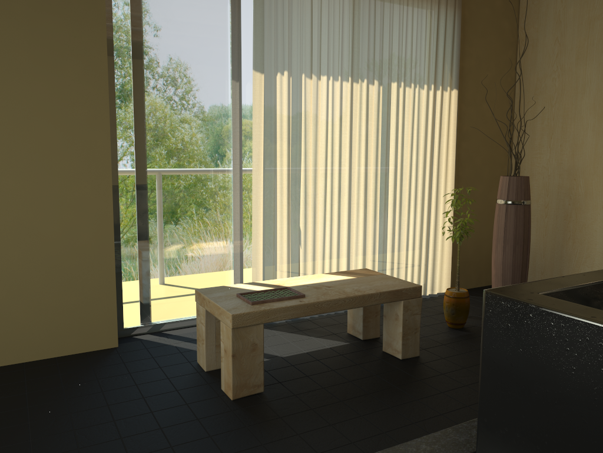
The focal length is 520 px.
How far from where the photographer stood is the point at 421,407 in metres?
2.30

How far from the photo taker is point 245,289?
275cm

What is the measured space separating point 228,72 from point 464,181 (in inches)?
82.9

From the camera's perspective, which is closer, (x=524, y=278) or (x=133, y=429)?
(x=133, y=429)

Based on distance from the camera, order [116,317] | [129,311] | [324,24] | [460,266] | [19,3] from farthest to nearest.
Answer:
1. [460,266]
2. [324,24]
3. [129,311]
4. [116,317]
5. [19,3]

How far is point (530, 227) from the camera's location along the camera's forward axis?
350 centimetres

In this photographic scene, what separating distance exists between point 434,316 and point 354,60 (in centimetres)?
185

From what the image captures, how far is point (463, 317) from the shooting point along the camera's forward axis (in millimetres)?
3335

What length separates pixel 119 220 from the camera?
311 centimetres

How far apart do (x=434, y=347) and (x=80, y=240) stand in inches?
82.4

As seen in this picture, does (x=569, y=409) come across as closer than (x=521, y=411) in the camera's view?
Yes

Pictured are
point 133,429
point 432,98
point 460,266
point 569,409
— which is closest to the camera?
point 569,409

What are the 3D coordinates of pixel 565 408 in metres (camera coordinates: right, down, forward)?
(0.60, 0.43, 1.19)

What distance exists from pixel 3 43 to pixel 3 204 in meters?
0.80

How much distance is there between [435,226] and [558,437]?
2.96 metres

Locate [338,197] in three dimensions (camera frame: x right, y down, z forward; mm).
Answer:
(256, -147, 3629)

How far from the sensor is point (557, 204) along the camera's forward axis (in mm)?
4139

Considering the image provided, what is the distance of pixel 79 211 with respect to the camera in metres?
2.84

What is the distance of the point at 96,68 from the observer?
281cm

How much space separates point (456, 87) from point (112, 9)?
2523mm

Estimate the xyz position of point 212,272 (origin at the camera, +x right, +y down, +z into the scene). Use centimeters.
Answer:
(-58, 35, 344)

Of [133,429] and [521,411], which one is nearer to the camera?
[521,411]

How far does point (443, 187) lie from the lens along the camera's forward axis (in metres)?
4.11
